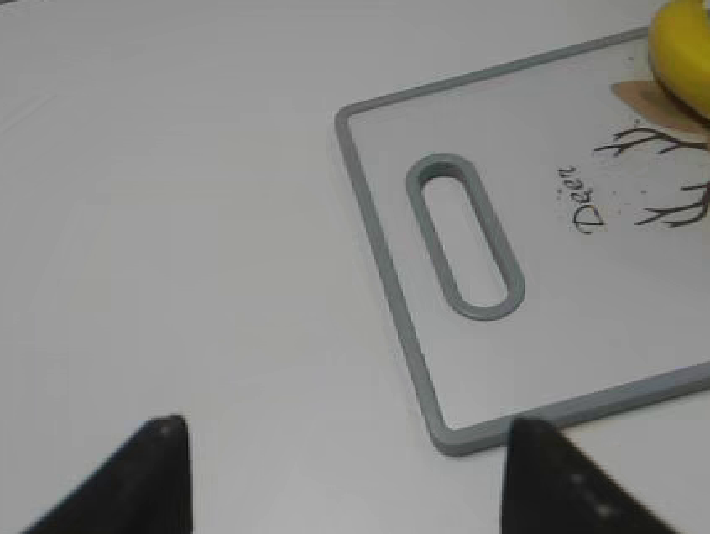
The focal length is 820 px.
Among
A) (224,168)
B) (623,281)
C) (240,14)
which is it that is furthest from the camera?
(240,14)

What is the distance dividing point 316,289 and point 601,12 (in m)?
0.255

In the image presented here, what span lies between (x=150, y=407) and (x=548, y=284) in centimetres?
20.3

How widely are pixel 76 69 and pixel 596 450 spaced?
16.04 inches

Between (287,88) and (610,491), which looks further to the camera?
(287,88)

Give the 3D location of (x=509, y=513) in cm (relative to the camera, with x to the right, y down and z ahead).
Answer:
(2.1, 3.4, 11.4)

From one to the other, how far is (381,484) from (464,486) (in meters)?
0.036

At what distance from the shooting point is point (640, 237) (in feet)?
1.351

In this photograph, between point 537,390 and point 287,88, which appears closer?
point 537,390

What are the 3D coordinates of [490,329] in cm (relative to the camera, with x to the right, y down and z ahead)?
(6.5, 3.0, 39.4)

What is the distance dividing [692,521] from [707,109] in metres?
0.213

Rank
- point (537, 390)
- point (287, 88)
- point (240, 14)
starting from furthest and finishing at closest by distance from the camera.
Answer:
point (240, 14), point (287, 88), point (537, 390)

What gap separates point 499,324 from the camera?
395 mm

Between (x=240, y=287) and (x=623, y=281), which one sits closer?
(x=623, y=281)

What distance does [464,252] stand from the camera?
42.5 centimetres

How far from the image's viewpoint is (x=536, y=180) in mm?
440

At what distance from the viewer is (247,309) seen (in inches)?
16.72

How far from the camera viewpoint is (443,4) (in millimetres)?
538

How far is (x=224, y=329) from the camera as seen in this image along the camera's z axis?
419mm

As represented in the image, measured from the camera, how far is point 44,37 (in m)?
0.575

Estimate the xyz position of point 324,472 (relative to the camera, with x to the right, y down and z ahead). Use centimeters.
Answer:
(-1.4, 9.2, 37.1)

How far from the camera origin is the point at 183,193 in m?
0.476

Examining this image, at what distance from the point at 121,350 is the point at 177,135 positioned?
14.9cm
